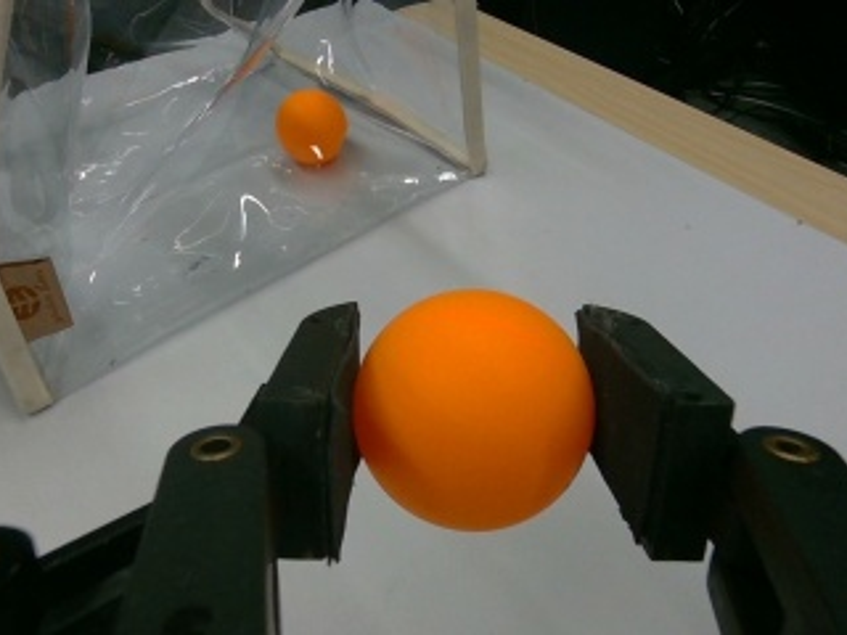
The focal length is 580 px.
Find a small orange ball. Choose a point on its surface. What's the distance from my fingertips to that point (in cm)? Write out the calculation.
Where the fingertips would meet: at (467, 350), depth ≈ 11.2 cm
Small orange ball: at (313, 125), depth ≈ 31.2 cm
Ahead = object depth - fingertip depth = 31.2 - 11.2 = 20.0 cm
Right of the fingertips ≈ -6.8 cm
Down from the fingertips ≈ -11.0 cm
Total distance = √(ahead² + right² + down²) = √(20.0² + (-6.8)² + (-11.0)²) = 23.8 cm
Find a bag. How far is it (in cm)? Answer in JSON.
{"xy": [117, 205], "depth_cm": 31.1}
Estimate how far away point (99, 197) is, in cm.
31.6
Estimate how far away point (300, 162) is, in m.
0.338
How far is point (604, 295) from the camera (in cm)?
26.5
